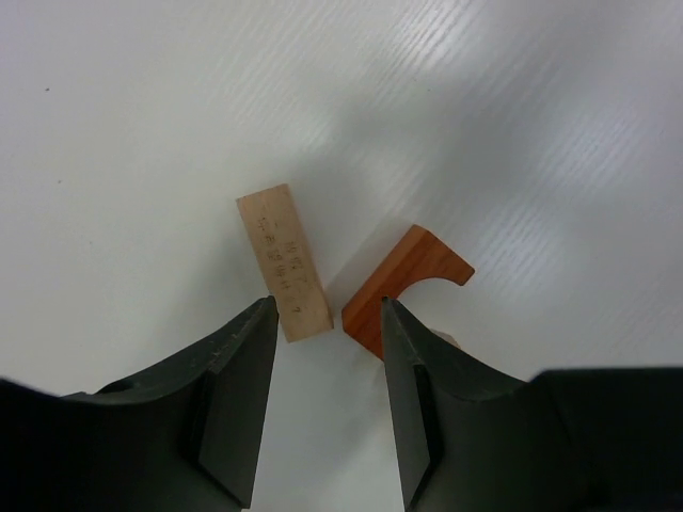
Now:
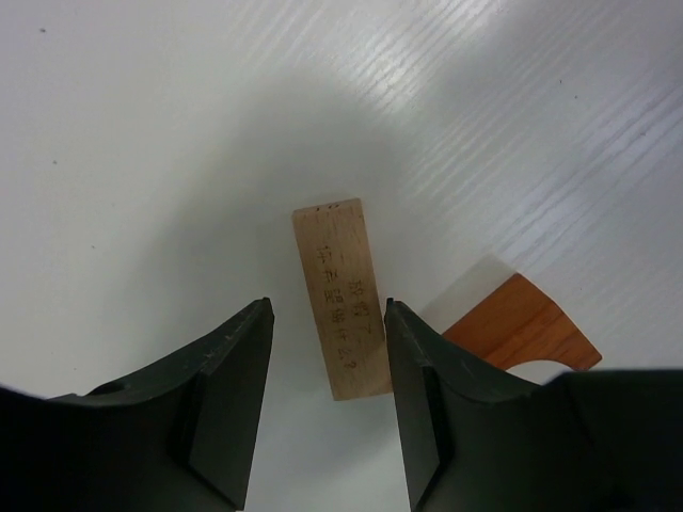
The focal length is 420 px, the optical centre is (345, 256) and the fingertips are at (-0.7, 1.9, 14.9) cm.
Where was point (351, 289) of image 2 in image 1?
[286, 248]
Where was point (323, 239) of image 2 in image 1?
[261, 213]
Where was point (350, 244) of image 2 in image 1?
[282, 214]
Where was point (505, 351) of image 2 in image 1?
[400, 273]
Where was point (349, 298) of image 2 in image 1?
[286, 255]
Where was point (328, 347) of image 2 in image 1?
[276, 297]
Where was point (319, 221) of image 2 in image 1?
[256, 201]
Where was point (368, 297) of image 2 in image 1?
[301, 253]
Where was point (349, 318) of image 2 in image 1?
[289, 271]
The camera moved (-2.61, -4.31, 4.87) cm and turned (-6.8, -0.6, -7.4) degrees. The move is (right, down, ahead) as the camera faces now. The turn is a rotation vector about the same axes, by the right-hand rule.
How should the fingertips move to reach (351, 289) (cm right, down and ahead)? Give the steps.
In image 1: (286, 248)
Lens distortion: small
Without the rotation = (286, 248) rotated by (6.8, 0.6, 7.4) degrees = (295, 191)
Parallax in y = 191 − 289 = -98 px
Pixels from centre = 191 − 256 = -65 px
Depth = (focal length × move down − pixels from centre × move ahead) ÷ parallax = (420 × (-4.31) − (-65) × 4.87) ÷ (-98) = (-1810.2 − (-316.55)) ÷ (-98) = -1493.65 ÷ (-98) = 15.2 cm
Right of the camera = (x − centre x) × depth ÷ focal length = (351 − 345) × 15.2 ÷ 420 = 0.2 cm
Down from the camera = (y − centre y) × depth ÷ focal length = (289 − 256) × 15.2 ÷ 420 = 1.2 cm
From the fingertips = (right, down, depth) − fingertips = (0.2, 1.2, 15.2) − (-0.7, 1.9, 14.9) = (0.9, -0.7, 0.3) cm
Is that point where the fingertips would close? maybe
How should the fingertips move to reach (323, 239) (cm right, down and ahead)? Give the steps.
In image 1: (261, 213)
Lens distortion: small
Without the rotation = (261, 213) rotated by (6.8, 0.6, 7.4) degrees = (273, 152)
Parallax in y = 152 − 239 = -87 px
Pixels from centre = 152 − 256 = -104 px
Depth = (focal length × move down − pixels from centre × move ahead) ÷ parallax = (420 × (-4.31) − (-104) × 4.87) ÷ (-87) = (-1810.2 − (-506.48)) ÷ (-87) = -1303.72 ÷ (-87) = 15.0 cm
Right of the camera = (x − centre x) × depth ÷ focal length = (323 − 345) × 15.0 ÷ 420 = -0.8 cm
Down from the camera = (y − centre y) × depth ÷ focal length = (239 − 256) × 15.0 ÷ 420 = -0.6 cm
From the fingertips = (right, down, depth) − fingertips = (-0.8, -0.6, 15.0) − (-0.7, 1.9, 14.9) = (-0.1, -2.5, 0.1) cm
Is that point where the fingertips would close? no
